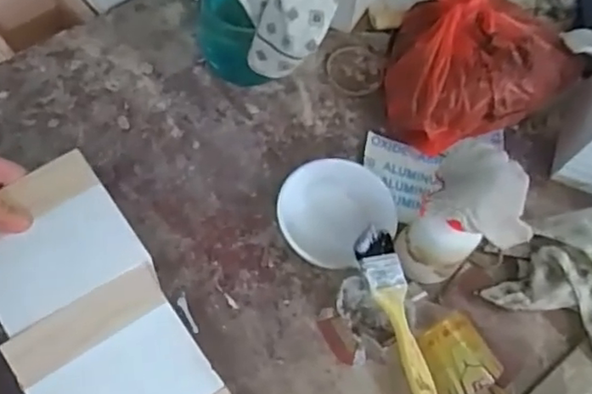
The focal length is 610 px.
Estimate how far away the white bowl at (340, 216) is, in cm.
61.7
